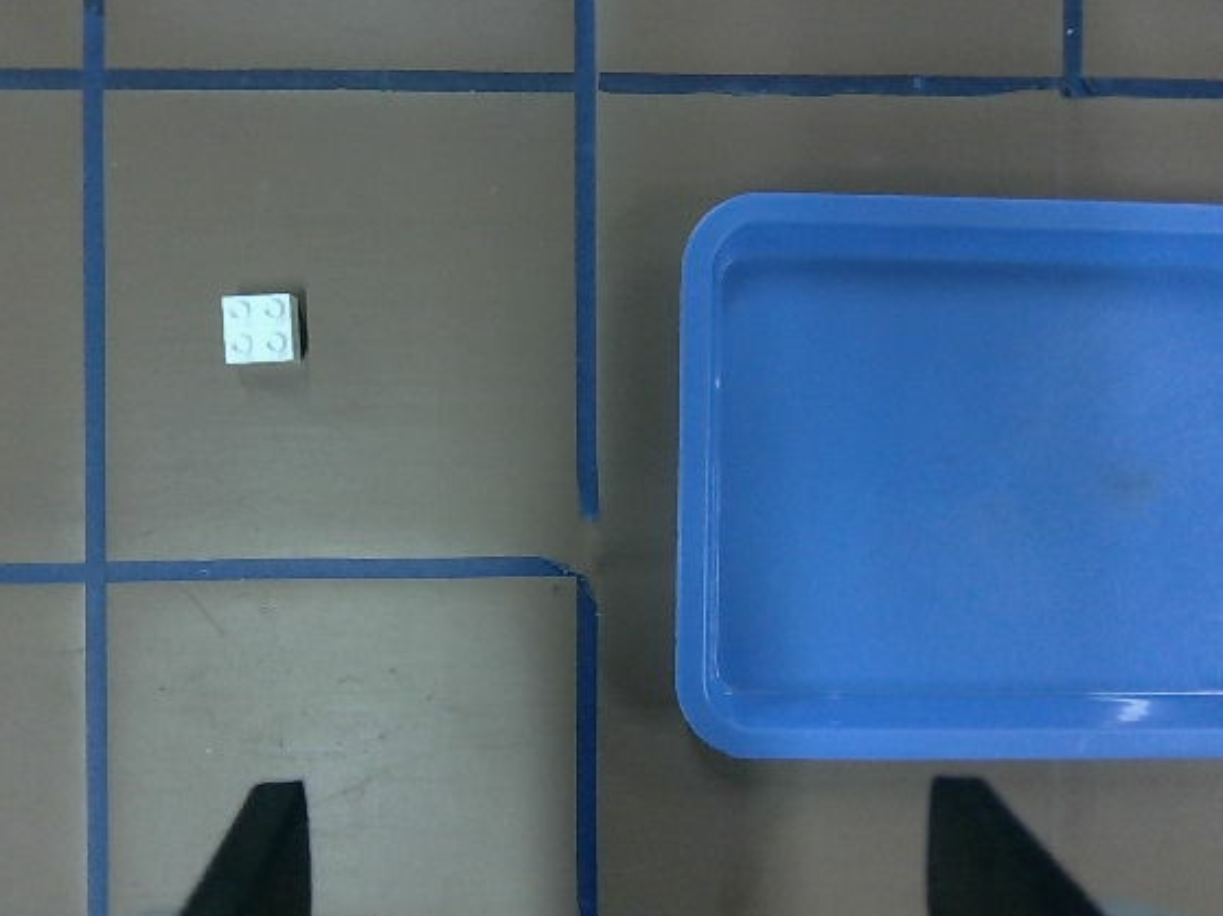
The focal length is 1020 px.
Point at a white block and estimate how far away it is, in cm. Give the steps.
Location: (259, 323)
Edges: (224, 328), (299, 328)
Size in pixels = 299 - 224 = 75 px
Real size ≈ 3.6 cm
Distance = focal length · real size / size in pixels = 1020 · 3.6 / 75 = 49.0 cm
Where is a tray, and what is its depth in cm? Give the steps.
Location: (961, 410)
Edges: (958, 200), (958, 757)
Size in pixels = 757 - 200 = 557 px
Real size ≈ 26.0 cm
Distance = focal length · real size / size in pixels = 1020 · 26.0 / 557 = 47.6 cm
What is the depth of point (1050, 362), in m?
0.51
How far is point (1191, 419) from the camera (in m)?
0.51
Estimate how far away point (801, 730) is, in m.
0.47
